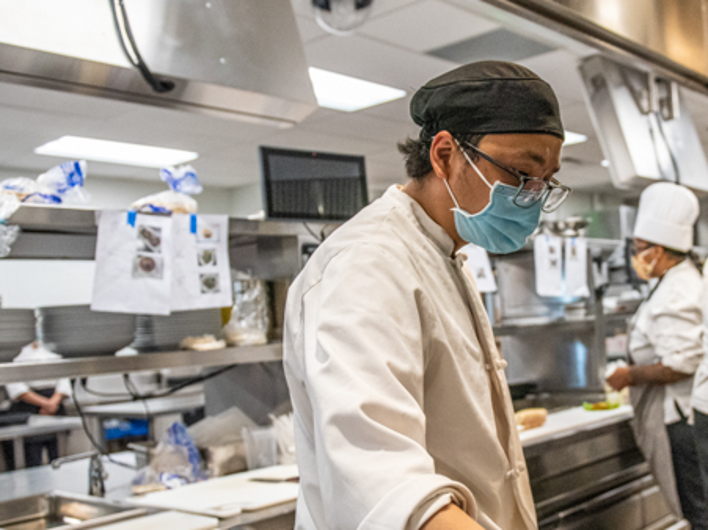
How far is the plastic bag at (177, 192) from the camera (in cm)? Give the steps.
Endpoints: (130, 205), (197, 205)
Actual size: about 21.9 cm
Apparent size = 197 - 130 = 67 px
Focal length: about 800 px
Distance from the camera = focal length * actual size / apparent size = 800 * 21.9 / 67 = 261.5 cm
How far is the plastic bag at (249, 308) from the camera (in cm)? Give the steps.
Endpoints: (247, 274), (237, 345)
Actual size: about 26.7 cm
Apparent size = sqrt((247 - 237)^2 + (345 - 274)^2) = 72 px
Distance from the camera = focal length * actual size / apparent size = 800 * 26.7 / 72 = 296.7 cm
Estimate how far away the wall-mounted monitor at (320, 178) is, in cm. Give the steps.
Endpoints: (262, 182), (367, 185)
Actual size: about 38.8 cm
Apparent size = sqrt((367 - 262)^2 + (185 - 182)^2) = 105 px
Distance from the camera = focal length * actual size / apparent size = 800 * 38.8 / 105 = 295.6 cm
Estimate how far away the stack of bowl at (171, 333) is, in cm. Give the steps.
Endpoints: (135, 333), (222, 325)
Actual size: about 28.4 cm
Apparent size = sqrt((222 - 135)^2 + (333 - 325)^2) = 87 px
Distance from the camera = focal length * actual size / apparent size = 800 * 28.4 / 87 = 261.1 cm
